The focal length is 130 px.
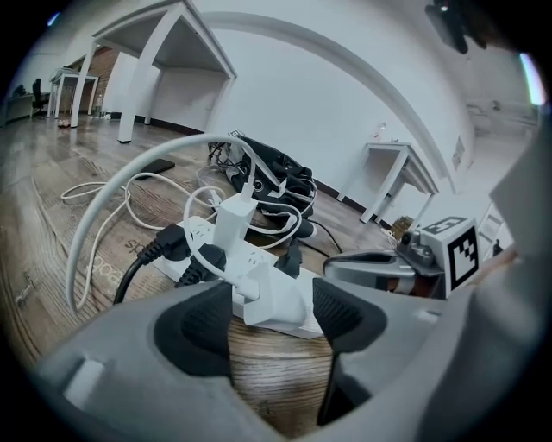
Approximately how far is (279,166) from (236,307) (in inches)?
20.44

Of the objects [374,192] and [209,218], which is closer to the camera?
[209,218]

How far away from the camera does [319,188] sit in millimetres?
1429

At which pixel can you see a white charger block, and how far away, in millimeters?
(268, 298), 83 millimeters

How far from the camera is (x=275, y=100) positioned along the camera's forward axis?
3.333ft

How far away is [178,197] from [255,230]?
0.197m

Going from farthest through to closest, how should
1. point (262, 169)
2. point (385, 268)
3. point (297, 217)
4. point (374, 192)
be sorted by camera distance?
1. point (374, 192)
2. point (262, 169)
3. point (297, 217)
4. point (385, 268)

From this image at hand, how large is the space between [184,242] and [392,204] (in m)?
2.154

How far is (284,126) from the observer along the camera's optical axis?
3.733 ft

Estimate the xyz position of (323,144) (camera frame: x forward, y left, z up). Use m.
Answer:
(1.208, -0.495, 0.766)

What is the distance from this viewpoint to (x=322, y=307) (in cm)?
7.4

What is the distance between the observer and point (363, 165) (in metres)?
1.264

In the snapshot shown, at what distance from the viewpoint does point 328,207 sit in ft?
2.680

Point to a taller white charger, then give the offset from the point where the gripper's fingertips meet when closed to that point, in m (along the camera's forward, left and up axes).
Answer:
(231, 220), offset (0.015, 0.052, 0.051)

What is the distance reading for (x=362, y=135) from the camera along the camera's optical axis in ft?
3.714

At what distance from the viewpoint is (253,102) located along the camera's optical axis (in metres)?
1.023

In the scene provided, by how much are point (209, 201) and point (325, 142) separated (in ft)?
4.470

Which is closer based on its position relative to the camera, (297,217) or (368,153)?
(297,217)

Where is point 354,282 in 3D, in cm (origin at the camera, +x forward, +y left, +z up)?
(12.5, -9.0, -7.3)
